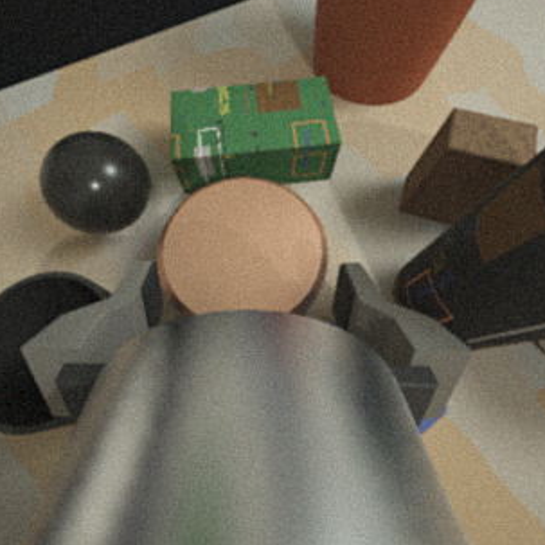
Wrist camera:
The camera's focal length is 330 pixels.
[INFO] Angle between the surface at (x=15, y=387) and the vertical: 1°
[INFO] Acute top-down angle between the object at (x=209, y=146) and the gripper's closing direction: 6°
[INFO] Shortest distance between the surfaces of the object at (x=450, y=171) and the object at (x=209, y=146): 0.045 m
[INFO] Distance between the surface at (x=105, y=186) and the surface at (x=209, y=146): 0.058 m
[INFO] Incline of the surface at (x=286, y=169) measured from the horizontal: 90°
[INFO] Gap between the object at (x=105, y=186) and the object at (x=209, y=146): 0.014 m
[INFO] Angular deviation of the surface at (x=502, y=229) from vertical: 0°
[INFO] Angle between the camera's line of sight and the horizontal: 72°
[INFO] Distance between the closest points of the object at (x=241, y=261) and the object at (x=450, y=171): 0.058 m
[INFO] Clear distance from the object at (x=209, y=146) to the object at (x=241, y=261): 0.012 m
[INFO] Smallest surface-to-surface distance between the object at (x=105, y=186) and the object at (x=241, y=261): 0.020 m
